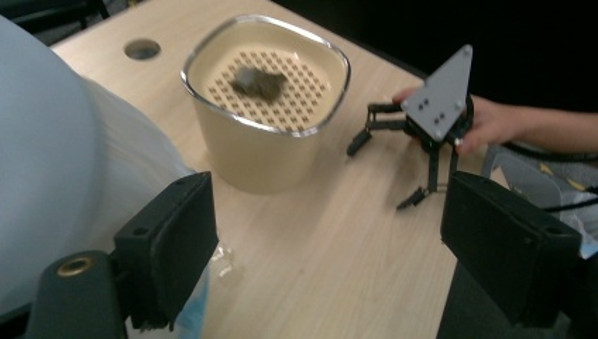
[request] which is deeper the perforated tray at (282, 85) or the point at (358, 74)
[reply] the point at (358, 74)
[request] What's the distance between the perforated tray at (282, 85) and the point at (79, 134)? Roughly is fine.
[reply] 9 inches
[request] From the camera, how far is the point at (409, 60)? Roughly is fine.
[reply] 26 inches
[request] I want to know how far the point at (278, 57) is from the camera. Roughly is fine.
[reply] 13 inches
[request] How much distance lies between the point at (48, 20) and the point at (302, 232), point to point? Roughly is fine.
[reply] 38 inches
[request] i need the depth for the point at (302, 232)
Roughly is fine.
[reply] 14 inches
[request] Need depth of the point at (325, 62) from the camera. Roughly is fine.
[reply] 13 inches
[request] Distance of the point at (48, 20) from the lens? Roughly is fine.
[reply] 32 inches
